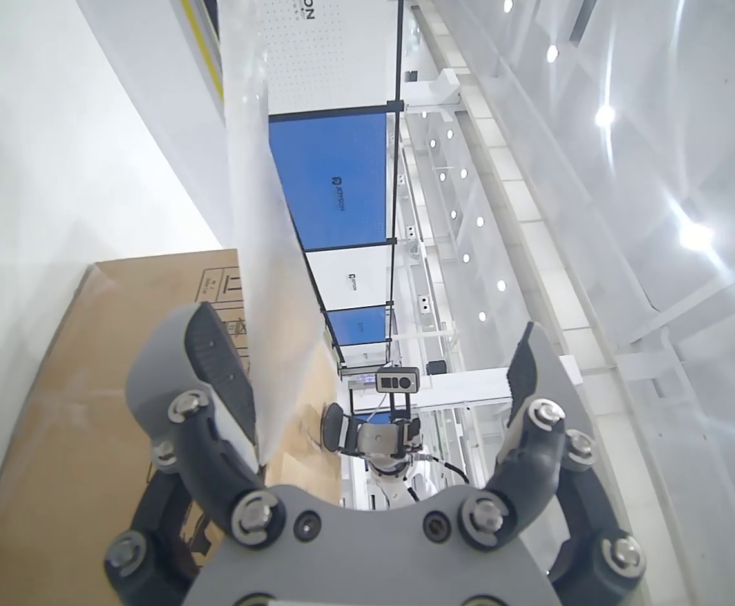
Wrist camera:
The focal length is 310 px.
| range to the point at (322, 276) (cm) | 380 |
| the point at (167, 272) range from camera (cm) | 24 |
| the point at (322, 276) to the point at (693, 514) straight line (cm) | 567 |
